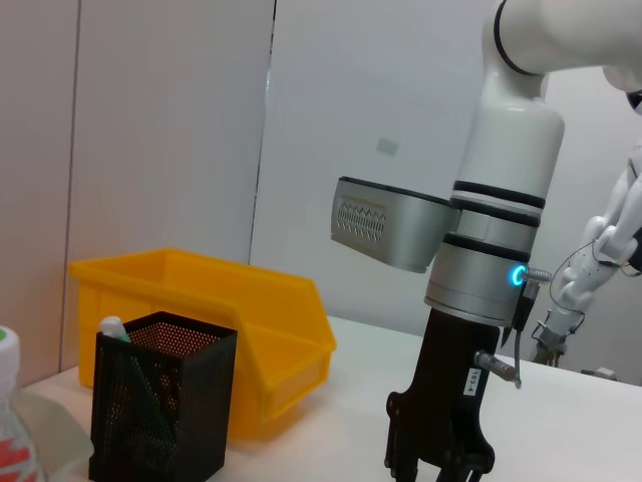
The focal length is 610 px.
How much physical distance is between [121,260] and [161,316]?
147 mm

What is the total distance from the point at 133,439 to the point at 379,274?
1.812ft

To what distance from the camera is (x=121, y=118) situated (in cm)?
62.6

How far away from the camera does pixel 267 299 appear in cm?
61.9

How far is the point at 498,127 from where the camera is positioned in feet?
1.153

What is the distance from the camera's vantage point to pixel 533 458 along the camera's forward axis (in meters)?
0.551

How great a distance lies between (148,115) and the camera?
0.667 metres

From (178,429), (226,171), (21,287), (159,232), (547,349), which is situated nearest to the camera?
(178,429)

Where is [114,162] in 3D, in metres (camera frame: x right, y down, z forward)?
(-0.204, -0.083, 0.628)

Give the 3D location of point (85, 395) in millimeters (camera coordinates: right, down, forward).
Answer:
(-211, 140, 568)

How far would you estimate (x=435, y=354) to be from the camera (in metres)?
0.369

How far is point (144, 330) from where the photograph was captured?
466 millimetres

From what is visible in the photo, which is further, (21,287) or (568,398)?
(568,398)

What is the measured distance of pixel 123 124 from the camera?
631mm

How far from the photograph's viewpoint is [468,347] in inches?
14.17

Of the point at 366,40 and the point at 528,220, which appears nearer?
the point at 528,220

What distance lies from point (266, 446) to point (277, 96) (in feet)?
1.842

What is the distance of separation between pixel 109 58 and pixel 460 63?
47.5 centimetres

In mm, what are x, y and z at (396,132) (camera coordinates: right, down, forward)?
(118, -160, 881)

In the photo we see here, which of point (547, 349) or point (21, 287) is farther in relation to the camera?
point (547, 349)

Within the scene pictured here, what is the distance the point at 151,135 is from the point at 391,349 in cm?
39.9

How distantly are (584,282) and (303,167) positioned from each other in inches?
49.87

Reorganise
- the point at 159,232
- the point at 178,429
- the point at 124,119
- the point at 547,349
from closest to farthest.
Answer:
the point at 178,429 → the point at 124,119 → the point at 159,232 → the point at 547,349
